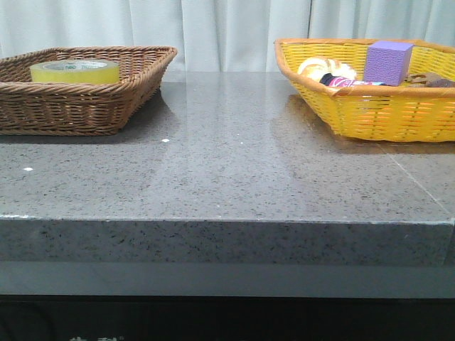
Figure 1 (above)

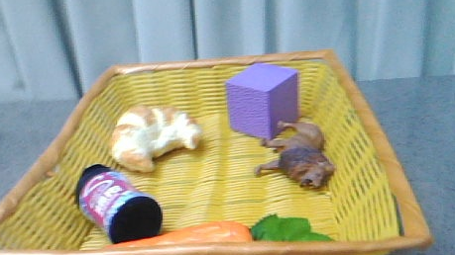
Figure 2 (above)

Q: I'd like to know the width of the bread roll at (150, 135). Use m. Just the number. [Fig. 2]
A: 0.057
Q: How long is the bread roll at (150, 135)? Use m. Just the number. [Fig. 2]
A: 0.095
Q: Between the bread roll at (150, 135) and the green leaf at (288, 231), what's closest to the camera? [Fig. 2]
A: green leaf
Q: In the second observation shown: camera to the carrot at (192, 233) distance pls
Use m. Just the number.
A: 0.342
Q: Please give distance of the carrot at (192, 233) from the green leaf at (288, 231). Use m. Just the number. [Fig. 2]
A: 0.066
